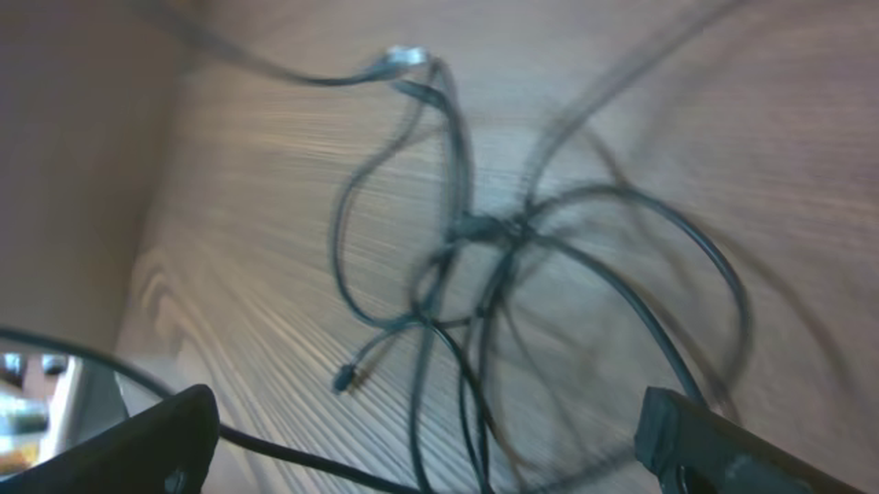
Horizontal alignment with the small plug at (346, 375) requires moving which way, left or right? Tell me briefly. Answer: Left, I think.
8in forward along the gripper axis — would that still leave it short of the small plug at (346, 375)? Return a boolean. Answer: false
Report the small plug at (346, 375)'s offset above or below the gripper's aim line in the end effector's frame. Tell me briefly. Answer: Shift 4.8in down.
